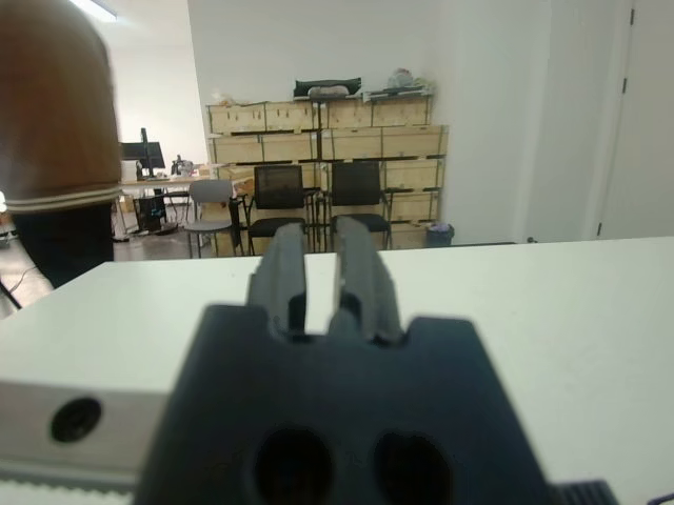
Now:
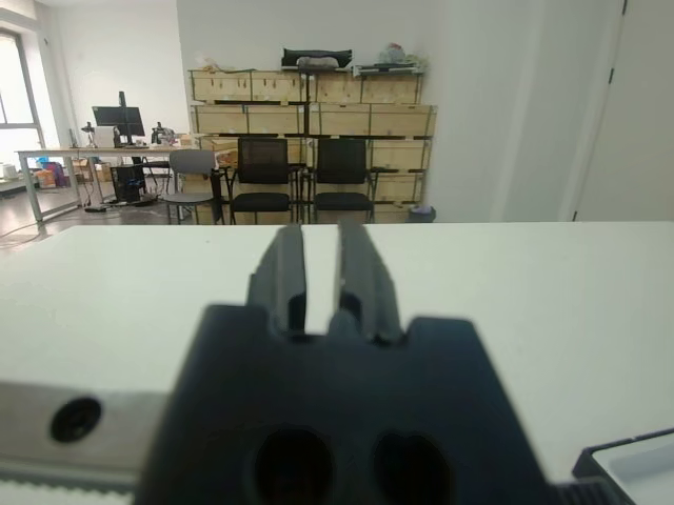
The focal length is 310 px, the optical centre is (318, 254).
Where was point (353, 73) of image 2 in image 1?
[363, 99]
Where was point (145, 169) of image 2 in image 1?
[166, 199]
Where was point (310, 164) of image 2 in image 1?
[324, 188]
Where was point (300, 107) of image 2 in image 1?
[313, 134]
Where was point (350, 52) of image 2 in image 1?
[359, 79]
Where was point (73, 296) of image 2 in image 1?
[107, 337]
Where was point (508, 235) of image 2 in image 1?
[537, 256]
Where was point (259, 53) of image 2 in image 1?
[274, 85]
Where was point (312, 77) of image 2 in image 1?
[323, 105]
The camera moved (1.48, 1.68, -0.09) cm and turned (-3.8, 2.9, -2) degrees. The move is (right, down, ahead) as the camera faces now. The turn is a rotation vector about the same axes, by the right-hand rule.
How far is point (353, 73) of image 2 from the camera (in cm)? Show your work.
Match in image 1: (363, 99)
Lens distortion: small
Corrected for the turn = (363, 99) rotated by (3.8, -2.9, 2) degrees = (354, 75)
Shift in y = 75 - 73 = 2 px, too small to triangulate
Depth by eye ~ 285.0 cm
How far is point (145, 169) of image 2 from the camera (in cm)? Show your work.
Match in image 1: (166, 199)
Lens distortion: small
Corrected for the turn = (166, 199) rotated by (3.8, -2.9, 2) degrees = (146, 170)
Shift in x = 146 - 145 = 1 px, too small to triangulate
Depth by eye ~ 376.0 cm
